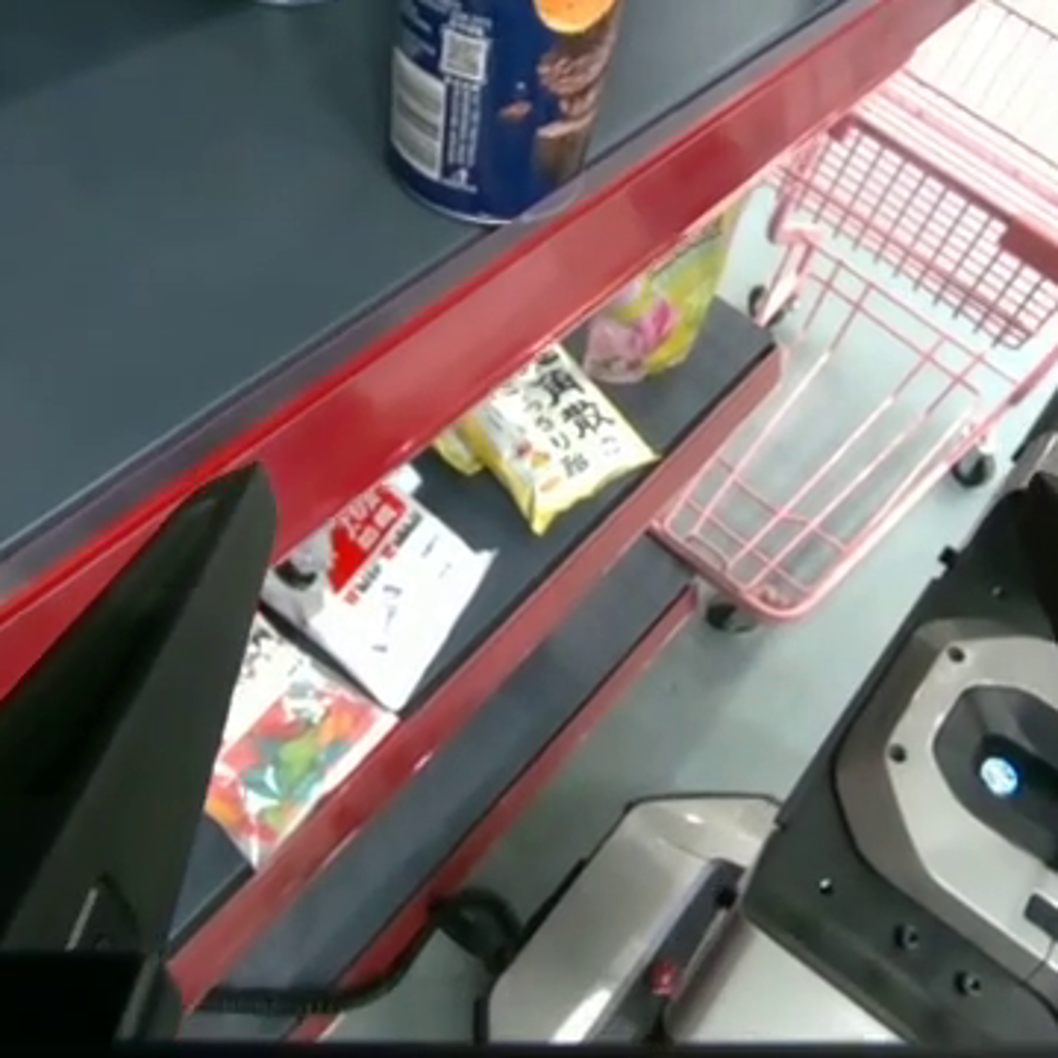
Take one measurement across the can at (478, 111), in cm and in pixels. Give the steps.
Physical size ~ 6.2 cm
Opposite edges: (392, 111), (595, 111)
Size in pixels = 595 - 392 = 203 px
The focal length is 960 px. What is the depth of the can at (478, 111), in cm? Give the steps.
Depth = focal length * physical size / size in pixels = 960 * 6.2 / 203 = 29.3 cm
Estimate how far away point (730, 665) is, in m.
1.344
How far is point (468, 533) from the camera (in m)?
0.735
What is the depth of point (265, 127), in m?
0.316
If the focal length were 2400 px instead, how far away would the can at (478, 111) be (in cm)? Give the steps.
Depth = focal length * physical size / size in pixels = 2400 * 6.2 / 203 = 73.3 cm
